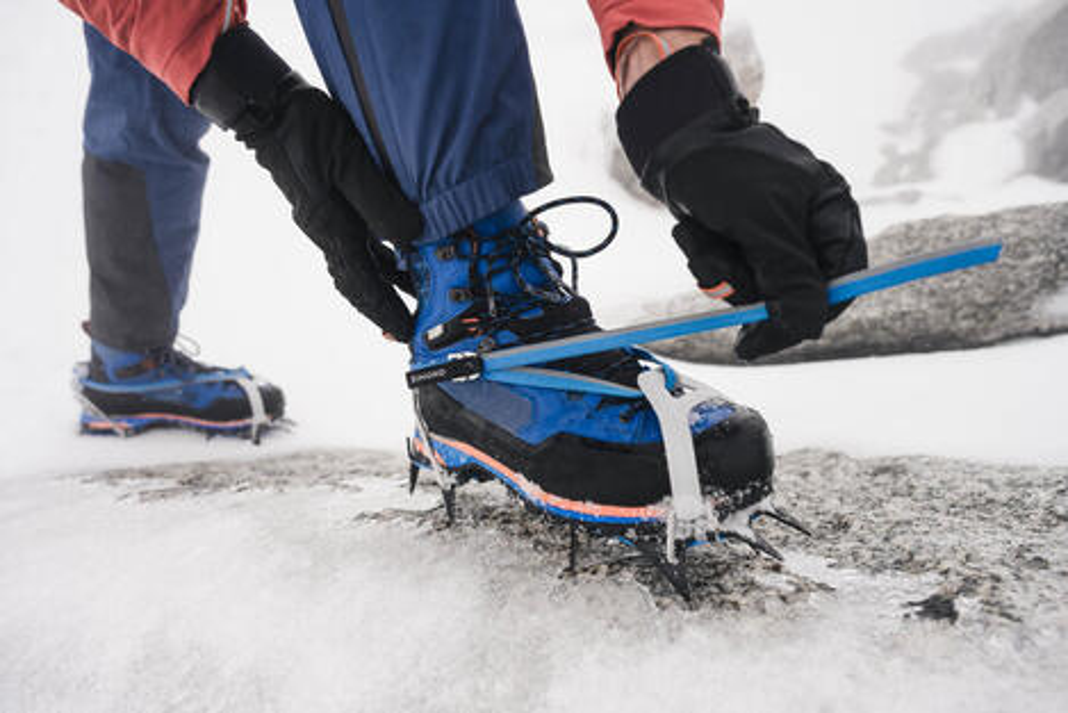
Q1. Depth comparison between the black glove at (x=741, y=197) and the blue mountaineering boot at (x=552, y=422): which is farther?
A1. the blue mountaineering boot

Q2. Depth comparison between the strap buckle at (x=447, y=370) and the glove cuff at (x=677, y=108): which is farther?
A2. the strap buckle

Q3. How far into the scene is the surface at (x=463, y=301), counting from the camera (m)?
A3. 0.622 m

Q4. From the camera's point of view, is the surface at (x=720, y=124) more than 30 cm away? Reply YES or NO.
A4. YES

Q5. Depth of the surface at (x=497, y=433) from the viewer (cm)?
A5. 55.8 cm

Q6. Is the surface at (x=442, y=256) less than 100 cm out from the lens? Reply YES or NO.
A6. YES

